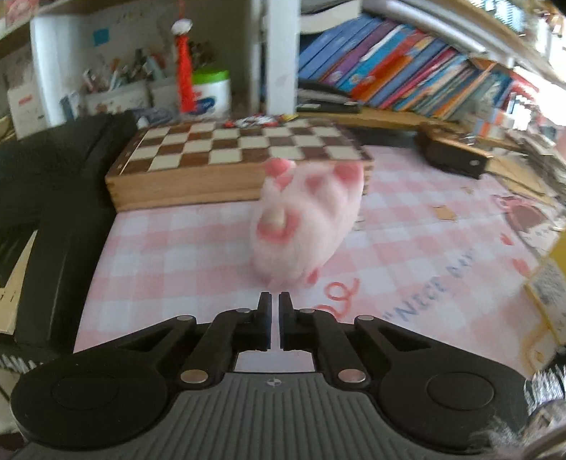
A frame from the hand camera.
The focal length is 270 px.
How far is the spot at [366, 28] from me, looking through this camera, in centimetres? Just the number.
36.2
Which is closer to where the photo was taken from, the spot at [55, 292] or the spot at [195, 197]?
spot at [55, 292]
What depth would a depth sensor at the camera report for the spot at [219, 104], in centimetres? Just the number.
40.1
